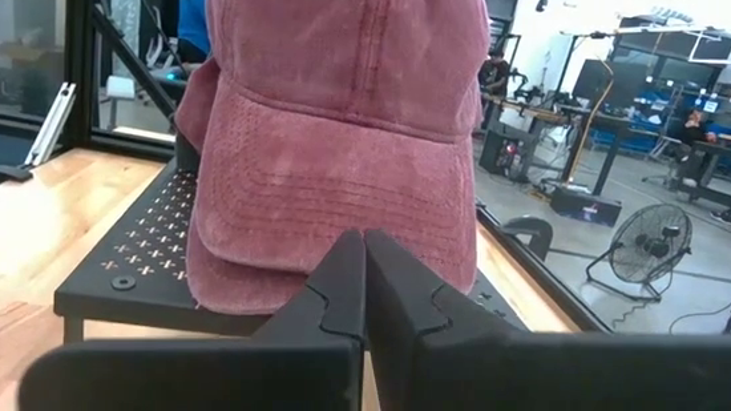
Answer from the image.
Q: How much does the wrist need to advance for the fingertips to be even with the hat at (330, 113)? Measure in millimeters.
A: 68
